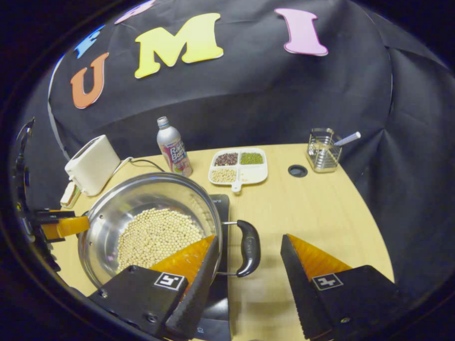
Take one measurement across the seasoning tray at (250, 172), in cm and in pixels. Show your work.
Physical span: about 15.9 cm
Edge pixels: (208, 172), (267, 168)
Apparent span = sqrt((267 - 208)^2 + (172 - 168)^2) = 59 px
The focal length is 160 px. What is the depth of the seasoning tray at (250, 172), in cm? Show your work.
Distance = focal length * physical span / apparent span = 160 * 15.9 / 59 = 43.1 cm
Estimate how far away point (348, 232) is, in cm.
26.6
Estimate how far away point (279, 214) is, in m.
0.32
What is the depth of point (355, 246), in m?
0.24
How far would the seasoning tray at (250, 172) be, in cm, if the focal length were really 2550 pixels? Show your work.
Distance = focal length * physical span / apparent span = 2550 * 15.9 / 59 = 687.2 cm
